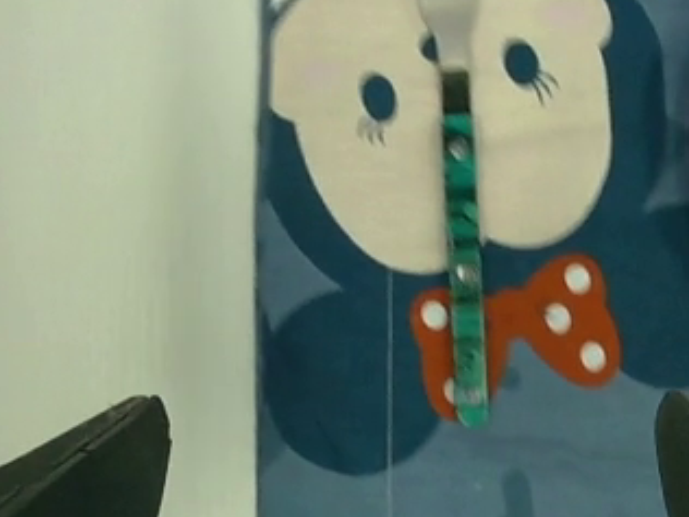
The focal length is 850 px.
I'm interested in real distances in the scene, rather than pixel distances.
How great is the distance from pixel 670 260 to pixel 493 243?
6.8cm

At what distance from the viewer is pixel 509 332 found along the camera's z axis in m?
0.32

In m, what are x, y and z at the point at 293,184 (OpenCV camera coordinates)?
(-0.019, -0.027, 0.325)

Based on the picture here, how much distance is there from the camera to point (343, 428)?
1.042ft

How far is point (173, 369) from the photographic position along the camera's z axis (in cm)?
32.3

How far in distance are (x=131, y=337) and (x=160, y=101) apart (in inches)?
3.53

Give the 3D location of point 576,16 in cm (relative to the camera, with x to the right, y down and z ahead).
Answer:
(8.9, -9.2, 32.6)

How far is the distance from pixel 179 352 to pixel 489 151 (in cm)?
13.9

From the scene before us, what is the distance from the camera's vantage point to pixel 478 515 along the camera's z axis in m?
0.31

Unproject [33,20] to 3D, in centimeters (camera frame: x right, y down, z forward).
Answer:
(-11.7, -9.0, 33.6)

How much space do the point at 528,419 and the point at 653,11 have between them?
0.16m

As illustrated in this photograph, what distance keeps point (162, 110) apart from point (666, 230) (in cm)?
19.7

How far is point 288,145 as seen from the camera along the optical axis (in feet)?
1.07

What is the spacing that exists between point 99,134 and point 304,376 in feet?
0.39

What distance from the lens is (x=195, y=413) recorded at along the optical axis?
32.2cm

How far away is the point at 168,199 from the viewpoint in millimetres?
328

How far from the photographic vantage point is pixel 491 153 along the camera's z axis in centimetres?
32.3

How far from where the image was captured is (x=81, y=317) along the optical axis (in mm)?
326
